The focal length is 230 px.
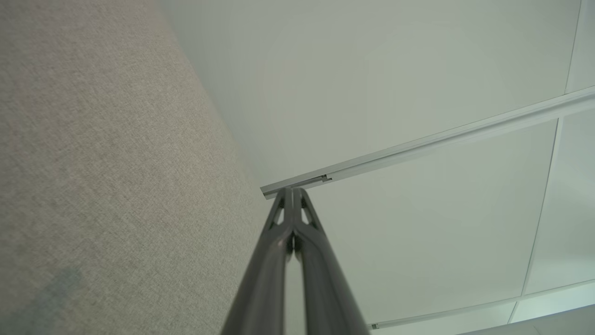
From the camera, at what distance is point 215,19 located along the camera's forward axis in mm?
567

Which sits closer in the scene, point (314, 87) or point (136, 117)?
point (136, 117)

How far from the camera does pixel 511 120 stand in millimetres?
684

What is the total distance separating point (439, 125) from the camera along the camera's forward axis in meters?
0.709

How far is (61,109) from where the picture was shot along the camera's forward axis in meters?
0.147

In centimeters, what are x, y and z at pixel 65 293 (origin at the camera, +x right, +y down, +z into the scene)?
(-13.5, 6.7, 12.3)

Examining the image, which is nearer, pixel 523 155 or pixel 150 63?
pixel 150 63

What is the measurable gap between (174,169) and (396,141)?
2.248 feet

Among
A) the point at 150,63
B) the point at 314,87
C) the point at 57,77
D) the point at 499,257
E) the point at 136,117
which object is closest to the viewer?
the point at 57,77

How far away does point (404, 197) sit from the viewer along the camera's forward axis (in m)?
0.859

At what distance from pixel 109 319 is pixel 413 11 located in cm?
78.1

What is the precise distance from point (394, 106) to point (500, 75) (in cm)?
30.4

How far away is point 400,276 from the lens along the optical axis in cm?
109.4

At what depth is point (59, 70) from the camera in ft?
0.501

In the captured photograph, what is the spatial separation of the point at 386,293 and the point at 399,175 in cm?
71.3

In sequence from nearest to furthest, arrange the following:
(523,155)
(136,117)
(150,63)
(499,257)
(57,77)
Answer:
(57,77), (136,117), (150,63), (523,155), (499,257)

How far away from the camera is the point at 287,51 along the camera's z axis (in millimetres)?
610

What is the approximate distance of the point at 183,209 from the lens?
0.764 feet

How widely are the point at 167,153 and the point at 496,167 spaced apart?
1.001 meters

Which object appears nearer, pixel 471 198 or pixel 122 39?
pixel 122 39

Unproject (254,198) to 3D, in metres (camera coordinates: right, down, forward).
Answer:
(-0.084, 0.039, 0.431)

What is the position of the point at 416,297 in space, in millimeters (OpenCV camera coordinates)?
(624, 632, 1182)

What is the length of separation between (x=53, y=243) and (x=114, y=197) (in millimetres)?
49
